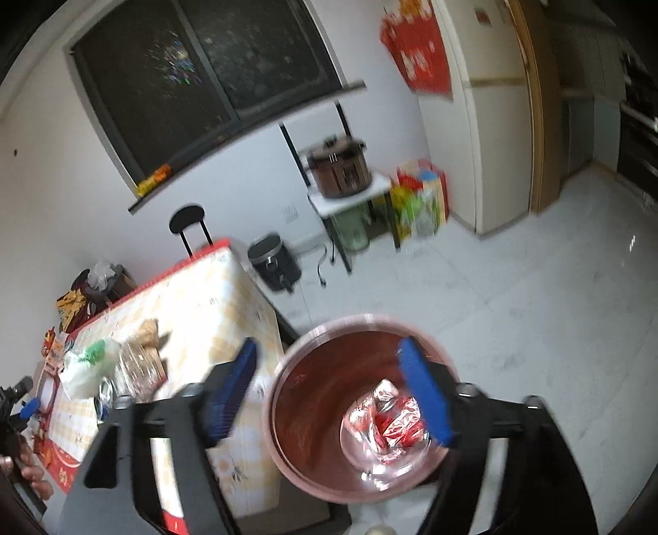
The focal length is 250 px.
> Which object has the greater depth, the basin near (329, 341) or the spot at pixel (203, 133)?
spot at pixel (203, 133)
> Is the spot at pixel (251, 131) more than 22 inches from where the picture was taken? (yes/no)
yes
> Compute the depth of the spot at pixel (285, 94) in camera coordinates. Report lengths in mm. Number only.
1207
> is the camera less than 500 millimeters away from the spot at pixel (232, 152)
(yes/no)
no
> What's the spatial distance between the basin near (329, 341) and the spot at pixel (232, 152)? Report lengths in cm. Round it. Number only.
126
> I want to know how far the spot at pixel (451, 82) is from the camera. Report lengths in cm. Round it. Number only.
78
